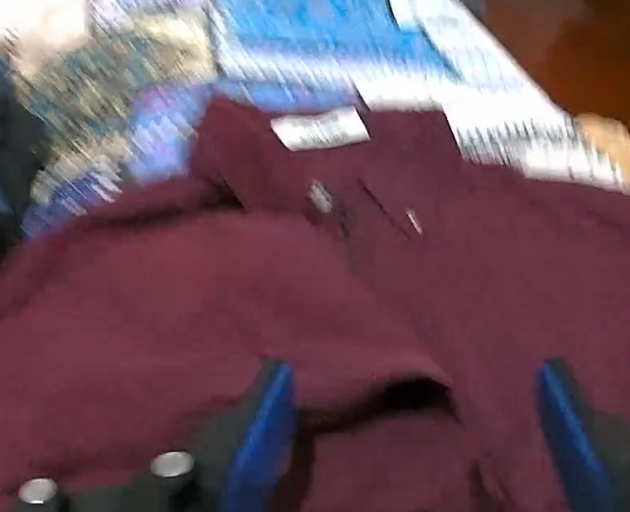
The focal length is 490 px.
> What depth does the camera see the cuff at column 408, row 402 at?
Options: 230 mm | 374 mm
230 mm
> So how far away from us is pixel column 260, row 30 in this picture?
Options: 437 mm | 99 mm | 208 mm | 47 mm
437 mm
> Any idea how far the cuff at column 408, row 402 is from pixel column 329, row 120?
Options: 63 mm | 119 mm | 226 mm | 427 mm
226 mm
> In terms of distance to the camera, which is greater: pixel column 215, row 438 or pixel column 329, row 120?
Options: pixel column 329, row 120 | pixel column 215, row 438
pixel column 329, row 120
> If I'm looking through this camera, how far away is pixel column 628, row 196?
Options: 684 mm | 202 mm | 372 mm
372 mm
> delta depth pixel column 560, row 187 vs pixel column 427, row 256?
Options: 147 mm | 34 mm | 305 mm | 71 mm
71 mm
> So how far away from us is pixel column 100, row 110 in this picture?
Options: 388 mm | 182 mm | 85 mm
388 mm
